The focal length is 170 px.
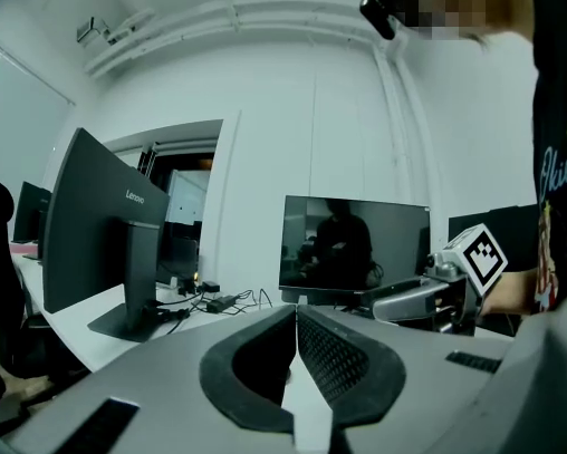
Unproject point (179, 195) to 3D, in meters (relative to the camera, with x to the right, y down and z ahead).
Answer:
(-0.820, -0.243, 1.201)

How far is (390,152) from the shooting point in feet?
2.845

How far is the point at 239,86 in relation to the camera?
3.277 feet

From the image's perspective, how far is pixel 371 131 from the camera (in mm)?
891

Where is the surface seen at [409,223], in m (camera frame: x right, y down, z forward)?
(0.501, -0.013, 0.575)

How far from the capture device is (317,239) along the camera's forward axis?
0.615 m

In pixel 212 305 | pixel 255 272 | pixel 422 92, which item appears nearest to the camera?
pixel 212 305

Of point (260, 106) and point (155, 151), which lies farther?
point (155, 151)

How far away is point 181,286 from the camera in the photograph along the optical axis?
2.228 feet

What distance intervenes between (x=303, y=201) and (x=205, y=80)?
1.352 m

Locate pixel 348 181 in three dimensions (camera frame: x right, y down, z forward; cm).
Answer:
(35.6, -25.1, 86.3)

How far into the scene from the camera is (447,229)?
0.715m

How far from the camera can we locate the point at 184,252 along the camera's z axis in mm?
763

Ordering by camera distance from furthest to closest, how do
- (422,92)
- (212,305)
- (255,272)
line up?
(422,92)
(255,272)
(212,305)

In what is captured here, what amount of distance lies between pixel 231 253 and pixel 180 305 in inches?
14.09

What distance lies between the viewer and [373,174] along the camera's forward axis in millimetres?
858

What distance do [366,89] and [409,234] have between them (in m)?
1.100

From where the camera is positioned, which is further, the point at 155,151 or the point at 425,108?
the point at 155,151

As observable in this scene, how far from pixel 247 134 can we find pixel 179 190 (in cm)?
71.4

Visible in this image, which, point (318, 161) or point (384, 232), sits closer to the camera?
point (384, 232)

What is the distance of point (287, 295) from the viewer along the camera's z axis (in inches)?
27.45

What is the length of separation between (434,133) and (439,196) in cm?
58.1

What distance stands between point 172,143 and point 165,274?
105.4cm
